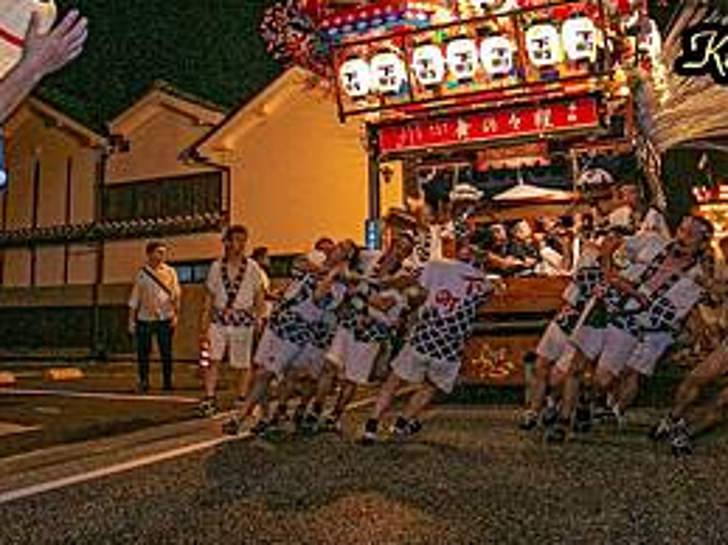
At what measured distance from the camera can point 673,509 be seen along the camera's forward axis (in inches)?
187

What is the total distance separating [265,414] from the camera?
27.4 feet

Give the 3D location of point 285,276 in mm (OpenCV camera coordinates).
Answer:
(-1941, 2, 19058)

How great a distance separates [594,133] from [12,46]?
39.5 feet

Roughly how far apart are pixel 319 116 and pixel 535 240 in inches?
299

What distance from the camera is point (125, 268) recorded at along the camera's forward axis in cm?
2210

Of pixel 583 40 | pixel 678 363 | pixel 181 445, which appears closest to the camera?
pixel 181 445

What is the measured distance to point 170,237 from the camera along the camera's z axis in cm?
2134

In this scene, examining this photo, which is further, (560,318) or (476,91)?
(476,91)

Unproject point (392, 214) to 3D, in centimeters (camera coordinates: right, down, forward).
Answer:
(29, -65, 826)

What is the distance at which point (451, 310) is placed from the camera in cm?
757

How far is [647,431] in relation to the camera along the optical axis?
25.8 feet

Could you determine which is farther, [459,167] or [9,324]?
[9,324]

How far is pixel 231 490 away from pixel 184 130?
1836cm

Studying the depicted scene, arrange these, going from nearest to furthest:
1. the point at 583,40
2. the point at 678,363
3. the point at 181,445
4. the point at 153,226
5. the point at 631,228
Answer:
the point at 181,445 < the point at 631,228 < the point at 678,363 < the point at 583,40 < the point at 153,226

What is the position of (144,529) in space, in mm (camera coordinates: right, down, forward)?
(-1199, 1364, 4429)

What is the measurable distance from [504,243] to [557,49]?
12.0 ft

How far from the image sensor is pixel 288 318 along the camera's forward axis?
8092 millimetres

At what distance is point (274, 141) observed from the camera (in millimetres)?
19809

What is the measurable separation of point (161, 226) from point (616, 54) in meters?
13.4

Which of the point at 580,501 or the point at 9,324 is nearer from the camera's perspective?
the point at 580,501

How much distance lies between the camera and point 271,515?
15.4ft

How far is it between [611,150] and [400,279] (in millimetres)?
7572
